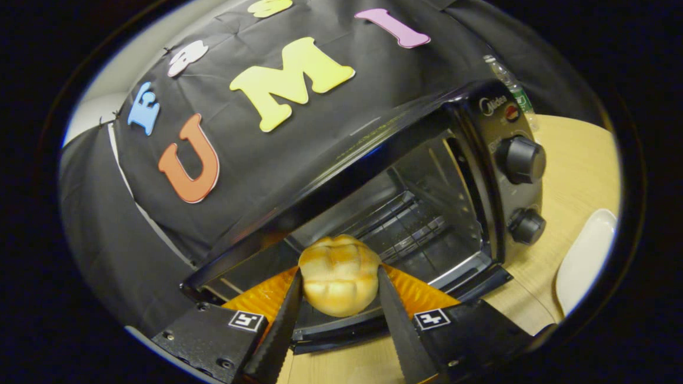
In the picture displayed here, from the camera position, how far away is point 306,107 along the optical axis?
1.661 feet

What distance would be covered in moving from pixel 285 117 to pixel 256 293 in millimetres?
547

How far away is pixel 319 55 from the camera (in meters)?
0.462

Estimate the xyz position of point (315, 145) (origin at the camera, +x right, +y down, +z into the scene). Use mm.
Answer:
(-76, -154, 530)

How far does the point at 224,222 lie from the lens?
0.573 meters

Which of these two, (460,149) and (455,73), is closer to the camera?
(460,149)

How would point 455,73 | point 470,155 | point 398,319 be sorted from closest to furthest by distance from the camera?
point 398,319 < point 470,155 < point 455,73

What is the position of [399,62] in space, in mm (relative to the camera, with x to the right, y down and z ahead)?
(194, -484, 456)

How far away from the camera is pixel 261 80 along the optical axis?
48.1cm

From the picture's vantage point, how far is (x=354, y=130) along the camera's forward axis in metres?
0.519

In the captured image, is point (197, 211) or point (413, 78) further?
point (197, 211)

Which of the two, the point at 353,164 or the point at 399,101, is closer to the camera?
the point at 353,164

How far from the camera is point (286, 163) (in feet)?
1.777

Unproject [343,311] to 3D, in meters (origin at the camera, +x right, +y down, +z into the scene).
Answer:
(0.002, 0.097, 0.109)

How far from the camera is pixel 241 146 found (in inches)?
20.72

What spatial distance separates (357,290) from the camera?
11.5 centimetres

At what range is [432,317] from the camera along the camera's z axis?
0.060 metres

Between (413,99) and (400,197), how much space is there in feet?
1.270

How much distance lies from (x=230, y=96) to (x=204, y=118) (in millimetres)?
131

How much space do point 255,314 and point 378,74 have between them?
2.151 feet

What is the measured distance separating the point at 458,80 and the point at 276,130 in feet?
2.209

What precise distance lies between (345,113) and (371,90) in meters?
0.123

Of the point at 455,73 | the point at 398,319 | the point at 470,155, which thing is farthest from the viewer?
the point at 455,73
